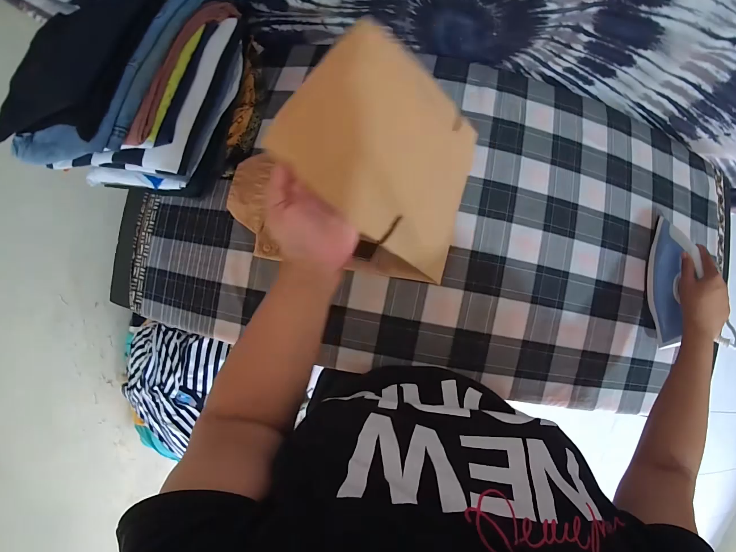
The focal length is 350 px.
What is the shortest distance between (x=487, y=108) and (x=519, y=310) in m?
0.308

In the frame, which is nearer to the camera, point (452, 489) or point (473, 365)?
point (452, 489)

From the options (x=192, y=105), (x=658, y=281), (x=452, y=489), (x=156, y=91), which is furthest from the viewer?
(x=658, y=281)

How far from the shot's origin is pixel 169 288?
1.675 ft

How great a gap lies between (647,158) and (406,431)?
0.589 m

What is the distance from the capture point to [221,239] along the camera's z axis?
500 mm

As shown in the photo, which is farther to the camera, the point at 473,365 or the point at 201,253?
the point at 201,253

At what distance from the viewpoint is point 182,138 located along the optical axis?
1.144 ft

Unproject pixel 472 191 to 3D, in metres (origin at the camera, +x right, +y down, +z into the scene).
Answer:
(0.143, -0.121, 0.464)

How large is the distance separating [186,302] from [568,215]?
0.600 m

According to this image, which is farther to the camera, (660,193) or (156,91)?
(660,193)

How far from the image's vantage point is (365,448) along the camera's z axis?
0.231m

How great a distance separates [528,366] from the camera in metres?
0.443

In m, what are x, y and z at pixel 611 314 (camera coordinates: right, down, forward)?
(0.367, 0.053, 0.433)

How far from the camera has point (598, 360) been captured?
0.433 meters

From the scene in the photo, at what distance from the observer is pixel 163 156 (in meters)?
0.350

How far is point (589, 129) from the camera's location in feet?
1.473

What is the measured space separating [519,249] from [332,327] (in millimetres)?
282

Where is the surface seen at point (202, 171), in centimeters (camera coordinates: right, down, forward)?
(-23.9, -15.1, 44.4)

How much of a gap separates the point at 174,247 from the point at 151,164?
19.1 cm

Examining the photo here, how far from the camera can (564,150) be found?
1.485ft

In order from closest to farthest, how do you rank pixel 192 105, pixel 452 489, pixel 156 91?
pixel 452 489
pixel 156 91
pixel 192 105

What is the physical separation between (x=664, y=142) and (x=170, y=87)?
2.532 feet
